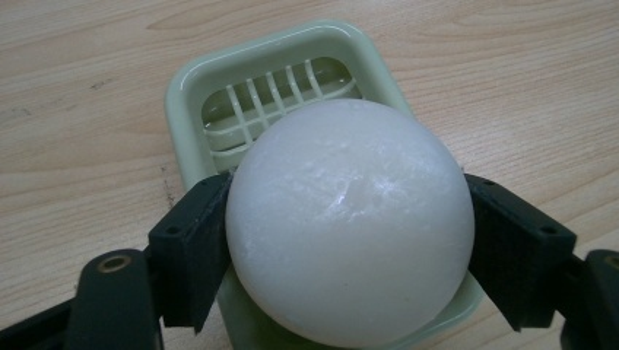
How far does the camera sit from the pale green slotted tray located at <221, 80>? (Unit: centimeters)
Roughly 12.7 cm
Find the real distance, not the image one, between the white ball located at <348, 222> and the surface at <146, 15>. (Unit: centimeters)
Roughly 16.8 cm
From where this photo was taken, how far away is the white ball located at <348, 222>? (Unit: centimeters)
Roughly 6.8 cm
